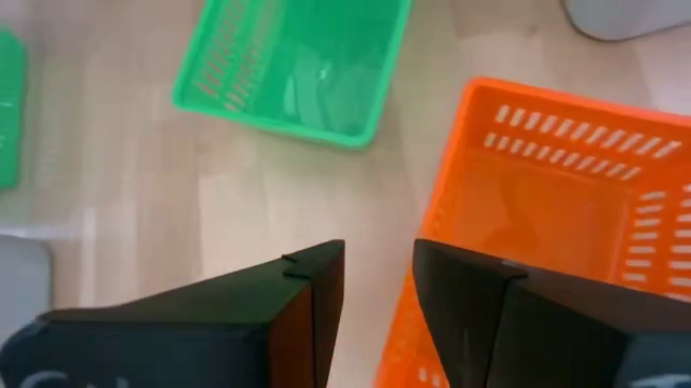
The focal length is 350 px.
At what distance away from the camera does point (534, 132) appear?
173 mm

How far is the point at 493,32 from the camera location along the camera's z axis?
229 mm

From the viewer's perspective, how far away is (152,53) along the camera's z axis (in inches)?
11.68

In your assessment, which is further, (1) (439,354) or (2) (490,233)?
(2) (490,233)

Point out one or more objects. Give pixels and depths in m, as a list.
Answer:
- orange basket (561, 205): 0.192 m

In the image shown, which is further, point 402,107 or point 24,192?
point 24,192

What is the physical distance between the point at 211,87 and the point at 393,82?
117 millimetres

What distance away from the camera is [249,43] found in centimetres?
24.7

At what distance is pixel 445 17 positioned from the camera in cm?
24.0

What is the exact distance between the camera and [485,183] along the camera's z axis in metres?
0.20

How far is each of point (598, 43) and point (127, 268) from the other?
34.4cm

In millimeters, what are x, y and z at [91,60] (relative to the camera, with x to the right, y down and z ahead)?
(-232, -124, 311)

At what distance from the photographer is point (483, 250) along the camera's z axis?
0.20 m

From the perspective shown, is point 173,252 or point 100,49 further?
point 100,49

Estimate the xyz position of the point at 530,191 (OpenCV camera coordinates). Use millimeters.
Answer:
(103, -4, 197)

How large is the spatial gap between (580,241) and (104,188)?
0.33 meters

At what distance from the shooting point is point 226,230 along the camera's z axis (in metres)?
0.24

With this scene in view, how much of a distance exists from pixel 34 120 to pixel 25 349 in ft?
1.22
